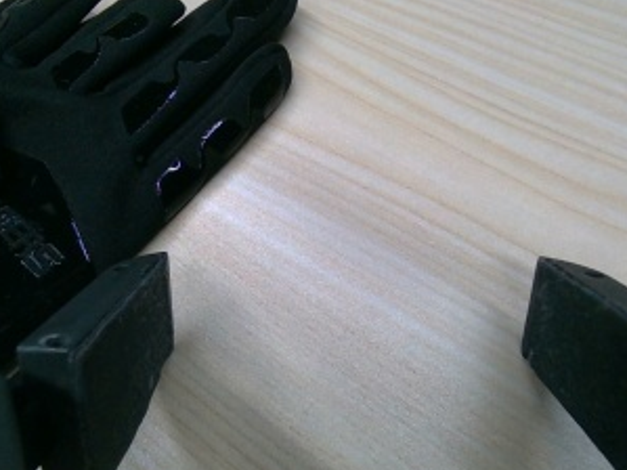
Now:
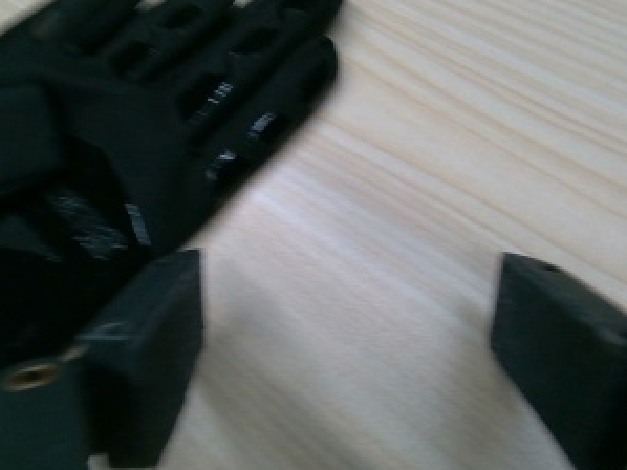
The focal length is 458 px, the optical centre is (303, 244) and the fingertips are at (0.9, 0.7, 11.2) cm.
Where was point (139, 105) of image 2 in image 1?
[83, 117]
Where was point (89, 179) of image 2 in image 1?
[27, 194]
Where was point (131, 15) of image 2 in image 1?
[75, 26]
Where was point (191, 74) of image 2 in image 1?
[138, 83]
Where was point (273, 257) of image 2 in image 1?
[229, 267]
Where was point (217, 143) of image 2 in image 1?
[166, 154]
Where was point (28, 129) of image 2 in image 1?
out of view
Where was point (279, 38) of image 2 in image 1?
[229, 46]
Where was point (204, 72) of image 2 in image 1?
[151, 81]
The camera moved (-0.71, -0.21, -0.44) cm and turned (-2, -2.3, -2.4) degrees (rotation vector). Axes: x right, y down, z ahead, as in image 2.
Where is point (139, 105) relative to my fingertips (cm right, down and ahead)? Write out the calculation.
Match in image 1: (83, 117)
Lens distortion: small
Corrected for the turn = (83, 117) rotated by (2, 2.3, 2.4) degrees = (109, 93)
Parallax in x = 109 − 139 = -30 px
Pixels from centre = 109 − 303 = -194 px
Depth = (focal length × move right − pixels from centre × move ahead) ÷ parallax = (458 × (-0.71) − (-194) × (-0.44)) ÷ (-30) = (-325.18 − 85.36) ÷ (-30) = -410.54 ÷ (-30) = 13.7 cm
Right of the camera = (x − centre x) × depth ÷ focal length = (139 − 303) × 13.7 ÷ 458 = -4.9 cm
Down from the camera = (y − centre y) × depth ÷ focal length = (105 − 244) × 13.7 ÷ 458 = -4.2 cm
From the fingertips = (right, down, depth) − fingertips = (-4.9, -4.2, 13.7) − (0.9, 0.7, 11.2) = (-5.8, -4.9, 2.5) cm
Between the fingers? no
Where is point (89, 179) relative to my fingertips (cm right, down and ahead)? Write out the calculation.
Match in image 1: (27, 194)
Lens distortion: small
Corrected for the turn = (27, 194) rotated by (2, 2.3, 2.4) degrees = (53, 168)
Parallax in x = 53 − 89 = -36 px
Pixels from centre = 53 − 303 = -250 px
Depth = (focal length × move right − pixels from centre × move ahead) ÷ parallax = (458 × (-0.71) − (-250) × (-0.44)) ÷ (-36) = (-325.18 − 110) ÷ (-36) = -435.18 ÷ (-36) = 12.1 cm
Right of the camera = (x − centre x) × depth ÷ focal length = (89 − 303) × 12.1 ÷ 458 = -5.7 cm
Down from the camera = (y − centre y) × depth ÷ focal length = (179 − 244) × 12.1 ÷ 458 = -1.7 cm
From the fingertips = (right, down, depth) − fingertips = (-5.7, -1.7, 12.1) − (0.9, 0.7, 11.2) = (-6.6, -2.4, 0.9) cm
Between the fingers? no
